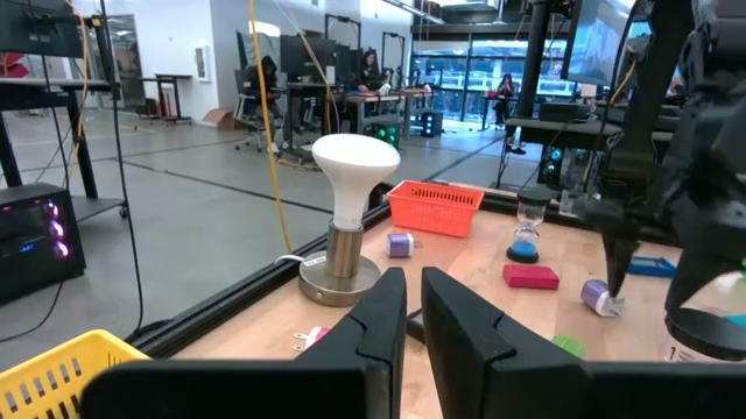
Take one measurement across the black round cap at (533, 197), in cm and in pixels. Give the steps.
Actual span: about 4.4 cm
Endpoints: (518, 197), (550, 197)
Span in the image = 550 - 518 = 32 px
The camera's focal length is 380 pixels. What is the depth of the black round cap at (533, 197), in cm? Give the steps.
Depth = focal length * actual span / span in the image = 380 * 4.4 / 32 = 52.3 cm
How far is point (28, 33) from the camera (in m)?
2.048
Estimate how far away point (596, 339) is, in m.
0.387
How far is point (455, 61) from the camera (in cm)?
488.9
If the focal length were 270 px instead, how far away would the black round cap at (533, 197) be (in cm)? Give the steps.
Depth = focal length * actual span / span in the image = 270 * 4.4 / 32 = 37.1 cm
